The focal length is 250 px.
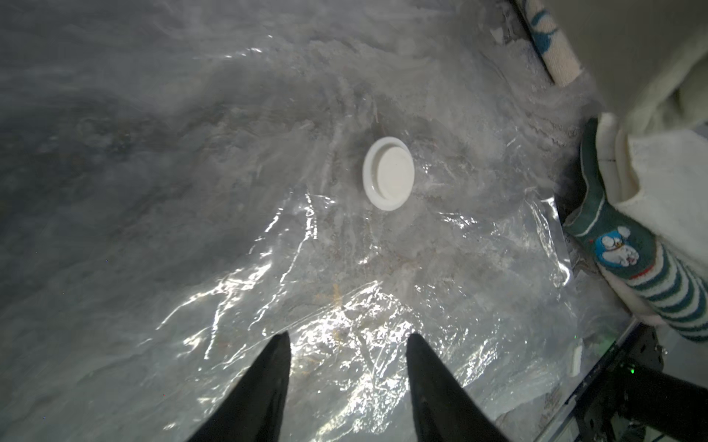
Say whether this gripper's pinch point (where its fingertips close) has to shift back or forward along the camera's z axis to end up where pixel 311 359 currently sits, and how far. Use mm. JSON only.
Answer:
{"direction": "forward", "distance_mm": 80}

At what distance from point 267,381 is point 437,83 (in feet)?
0.808

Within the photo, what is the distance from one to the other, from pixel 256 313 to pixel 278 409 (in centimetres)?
8.7

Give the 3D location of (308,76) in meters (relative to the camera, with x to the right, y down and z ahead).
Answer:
(-0.031, -0.094, 0.183)

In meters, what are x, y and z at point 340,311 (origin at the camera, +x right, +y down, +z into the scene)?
(-0.007, 0.069, 0.185)

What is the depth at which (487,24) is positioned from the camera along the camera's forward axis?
10.28 inches

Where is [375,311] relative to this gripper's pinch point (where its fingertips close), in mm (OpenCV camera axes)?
(19, 23, 100)

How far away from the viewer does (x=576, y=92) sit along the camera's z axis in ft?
1.044

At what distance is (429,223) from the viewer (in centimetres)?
21.9

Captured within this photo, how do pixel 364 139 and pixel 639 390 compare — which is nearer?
pixel 364 139

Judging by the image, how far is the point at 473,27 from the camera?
253mm

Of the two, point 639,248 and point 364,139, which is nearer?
point 364,139

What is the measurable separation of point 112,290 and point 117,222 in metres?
0.035

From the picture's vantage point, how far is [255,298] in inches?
6.43

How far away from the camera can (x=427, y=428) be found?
0.254 ft

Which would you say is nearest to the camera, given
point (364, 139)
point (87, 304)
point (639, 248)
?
point (87, 304)

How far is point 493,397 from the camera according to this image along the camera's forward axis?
240mm

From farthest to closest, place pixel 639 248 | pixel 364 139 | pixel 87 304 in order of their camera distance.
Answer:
pixel 639 248 → pixel 364 139 → pixel 87 304

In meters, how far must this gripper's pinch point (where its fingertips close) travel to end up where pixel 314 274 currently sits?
0.088

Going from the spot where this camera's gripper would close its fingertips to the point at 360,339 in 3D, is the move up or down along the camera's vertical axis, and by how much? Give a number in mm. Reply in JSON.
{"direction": "down", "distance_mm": 41}

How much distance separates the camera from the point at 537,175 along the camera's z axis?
11.01 inches

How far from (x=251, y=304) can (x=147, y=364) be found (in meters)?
0.060

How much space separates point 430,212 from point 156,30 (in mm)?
225

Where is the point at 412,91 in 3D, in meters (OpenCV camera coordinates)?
(0.055, -0.099, 0.218)

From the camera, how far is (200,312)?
15.1 centimetres

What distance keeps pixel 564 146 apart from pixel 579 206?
0.071 metres
